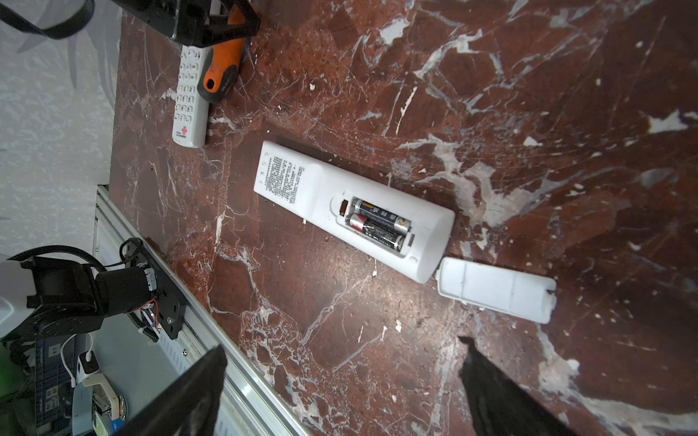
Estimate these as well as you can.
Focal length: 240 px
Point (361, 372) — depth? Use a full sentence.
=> In this image, the depth of point (361, 372) is roughly 0.208 metres.
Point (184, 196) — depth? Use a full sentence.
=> In this image, the depth of point (184, 196) is roughly 0.352 metres.
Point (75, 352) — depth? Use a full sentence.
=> In this image, the depth of point (75, 352) is roughly 0.638 metres.
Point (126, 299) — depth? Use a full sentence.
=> In this image, the depth of point (126, 299) is roughly 0.358 metres.
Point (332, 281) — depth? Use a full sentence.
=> In this image, the depth of point (332, 281) is roughly 0.220 metres.
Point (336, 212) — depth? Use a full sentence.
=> In this image, the depth of point (336, 212) is roughly 0.190 metres.
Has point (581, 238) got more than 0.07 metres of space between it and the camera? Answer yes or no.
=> yes
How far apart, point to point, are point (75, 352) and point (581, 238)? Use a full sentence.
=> In the real scene, point (75, 352) and point (581, 238) are separated by 1.013 metres, point to point.
